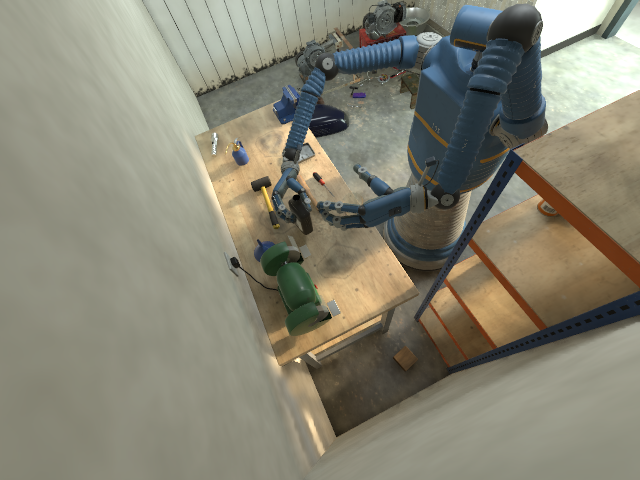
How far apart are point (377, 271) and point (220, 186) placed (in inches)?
38.79

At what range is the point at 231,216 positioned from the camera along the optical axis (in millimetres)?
1583

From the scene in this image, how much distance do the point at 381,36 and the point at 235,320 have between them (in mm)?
3431

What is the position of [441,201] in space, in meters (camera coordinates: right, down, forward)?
(0.347, -0.110, 0.864)

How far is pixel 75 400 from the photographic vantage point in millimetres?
296

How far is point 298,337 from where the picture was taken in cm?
124.8

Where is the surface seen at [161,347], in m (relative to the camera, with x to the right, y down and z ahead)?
(-0.252, 0.171, 0.481)

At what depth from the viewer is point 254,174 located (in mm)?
1698

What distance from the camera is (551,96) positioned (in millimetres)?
2866

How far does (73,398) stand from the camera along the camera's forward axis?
0.968 feet

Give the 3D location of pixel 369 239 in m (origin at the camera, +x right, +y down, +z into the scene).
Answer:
(0.231, -0.002, 1.414)

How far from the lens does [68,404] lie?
28.7 cm

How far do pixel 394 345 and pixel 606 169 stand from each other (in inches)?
64.23

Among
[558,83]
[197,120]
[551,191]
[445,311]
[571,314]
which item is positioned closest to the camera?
[551,191]

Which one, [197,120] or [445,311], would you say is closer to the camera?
[445,311]

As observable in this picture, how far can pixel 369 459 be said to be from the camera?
0.624 meters

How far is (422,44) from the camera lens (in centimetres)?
128.8

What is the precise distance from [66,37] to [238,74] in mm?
3281

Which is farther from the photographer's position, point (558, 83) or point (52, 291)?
point (558, 83)

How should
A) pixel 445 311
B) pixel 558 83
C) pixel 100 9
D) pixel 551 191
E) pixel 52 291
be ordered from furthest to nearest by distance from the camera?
pixel 558 83
pixel 445 311
pixel 100 9
pixel 551 191
pixel 52 291

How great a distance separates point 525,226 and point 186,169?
1.286 meters

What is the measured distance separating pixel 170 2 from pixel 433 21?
2923mm

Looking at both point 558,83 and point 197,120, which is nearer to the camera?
point 197,120
